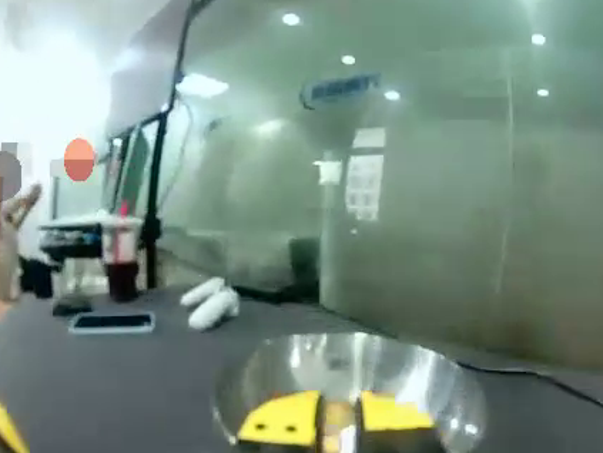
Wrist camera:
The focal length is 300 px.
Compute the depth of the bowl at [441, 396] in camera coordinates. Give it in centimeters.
20.0 cm.
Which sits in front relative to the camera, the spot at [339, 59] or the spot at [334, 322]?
The spot at [334, 322].
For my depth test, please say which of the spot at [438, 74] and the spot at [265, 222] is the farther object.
The spot at [265, 222].
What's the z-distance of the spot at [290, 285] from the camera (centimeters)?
80.9 cm.
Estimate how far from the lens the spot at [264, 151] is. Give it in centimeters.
88.2 cm.
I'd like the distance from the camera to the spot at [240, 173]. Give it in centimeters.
96.4 cm.
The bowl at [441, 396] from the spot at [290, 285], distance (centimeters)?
62.7 cm.
